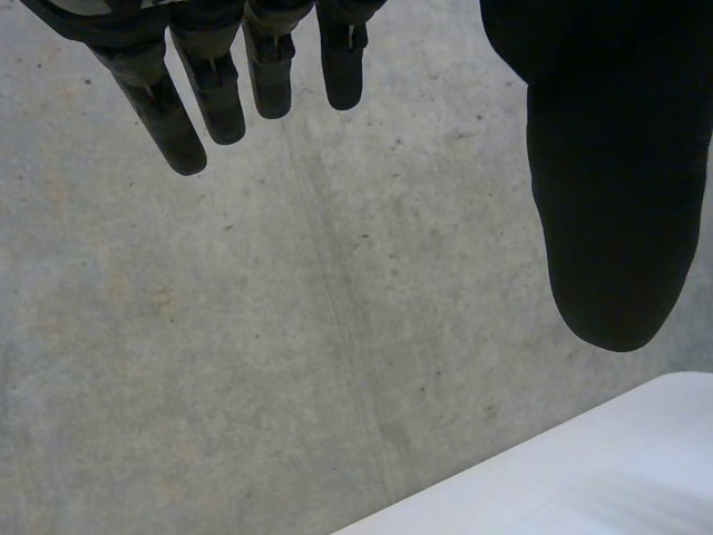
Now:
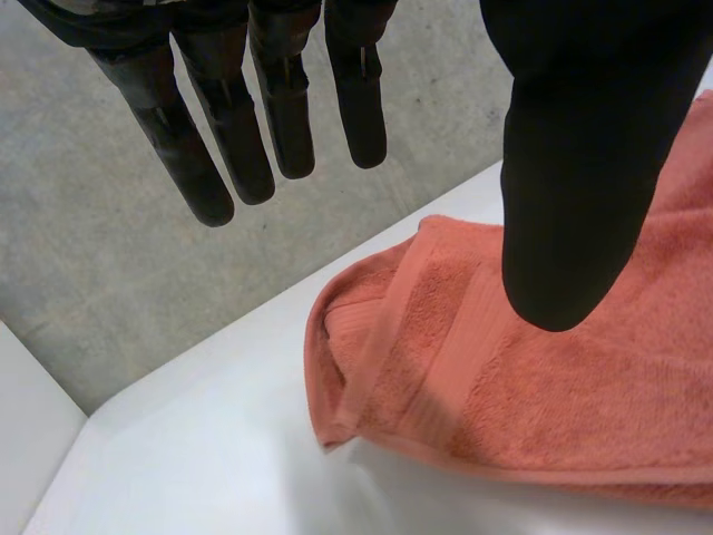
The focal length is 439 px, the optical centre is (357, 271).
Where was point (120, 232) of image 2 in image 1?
[101, 481]
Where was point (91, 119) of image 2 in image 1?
[116, 368]
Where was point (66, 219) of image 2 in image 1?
[51, 460]
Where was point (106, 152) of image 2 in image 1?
[118, 399]
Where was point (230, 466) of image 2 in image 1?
out of view
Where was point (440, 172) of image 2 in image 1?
[434, 460]
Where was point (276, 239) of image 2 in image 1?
[257, 510]
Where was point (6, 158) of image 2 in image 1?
[21, 393]
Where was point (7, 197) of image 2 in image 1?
[3, 431]
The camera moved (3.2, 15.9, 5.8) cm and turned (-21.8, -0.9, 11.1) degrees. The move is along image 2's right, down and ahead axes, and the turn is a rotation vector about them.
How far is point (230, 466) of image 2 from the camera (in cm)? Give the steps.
In image 1: out of view, so can't triangulate
Depth by eye: about 32.4 cm
